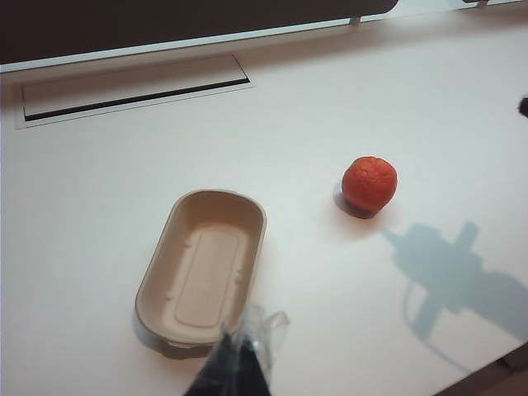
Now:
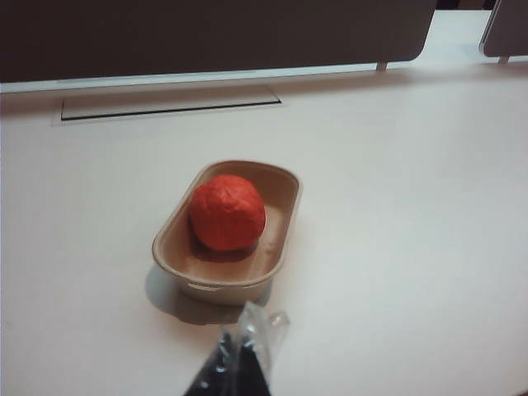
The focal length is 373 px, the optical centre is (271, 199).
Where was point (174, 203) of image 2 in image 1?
[149, 227]
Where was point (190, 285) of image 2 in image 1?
[170, 343]
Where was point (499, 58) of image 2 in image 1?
[477, 3]
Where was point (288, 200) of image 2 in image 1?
[255, 227]
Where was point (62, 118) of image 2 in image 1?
[25, 116]
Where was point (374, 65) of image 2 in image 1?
[347, 20]
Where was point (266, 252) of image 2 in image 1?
[235, 281]
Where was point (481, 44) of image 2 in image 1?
out of view
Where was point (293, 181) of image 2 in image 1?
[259, 213]
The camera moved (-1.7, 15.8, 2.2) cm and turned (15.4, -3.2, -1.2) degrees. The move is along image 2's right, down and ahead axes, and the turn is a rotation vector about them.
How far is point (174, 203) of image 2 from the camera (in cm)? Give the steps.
Same point in image 1: (149, 227)
Lens distortion: small
Without the rotation = (149, 227) rotated by (-15.4, 3.2, 1.2) degrees = (164, 329)
Parallax in y = 329 - 203 = 126 px
Pixels from centre = 329 - 199 = 130 px
Depth = (focal length · move down - pixels from centre · move ahead) / parallax = (373 · 15.8 - 130 · 2.2) / 126 = (5893.4 - 286) / 126 = 5607.4 / 126 = 44.5 cm
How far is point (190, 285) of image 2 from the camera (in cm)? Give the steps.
Same point in image 1: (170, 343)
Lens distortion: small
Without the rotation = (170, 343) rotated by (-15.4, 3.2, 1.2) degrees = (174, 469)
Parallax in y = 469 - 285 = 184 px
Pixels from centre = 469 - 199 = 270 px
Depth = (focal length · move down - pixels from centre · move ahead) / parallax = (373 · 15.8 - 270 · 2.2) / 184 = (5893.4 - 594) / 184 = 5299.4 / 184 = 28.8 cm
